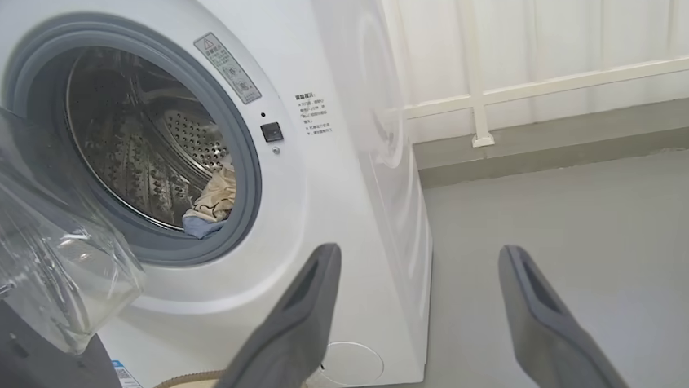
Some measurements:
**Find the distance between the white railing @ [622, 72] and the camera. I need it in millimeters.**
~1164 mm

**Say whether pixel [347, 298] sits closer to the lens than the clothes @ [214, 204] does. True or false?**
true

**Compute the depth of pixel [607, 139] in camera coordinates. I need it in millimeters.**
~1121 mm

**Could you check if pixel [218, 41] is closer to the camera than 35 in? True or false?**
true

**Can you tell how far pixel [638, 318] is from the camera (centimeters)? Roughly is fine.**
~61 cm

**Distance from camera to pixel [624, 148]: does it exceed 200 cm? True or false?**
false

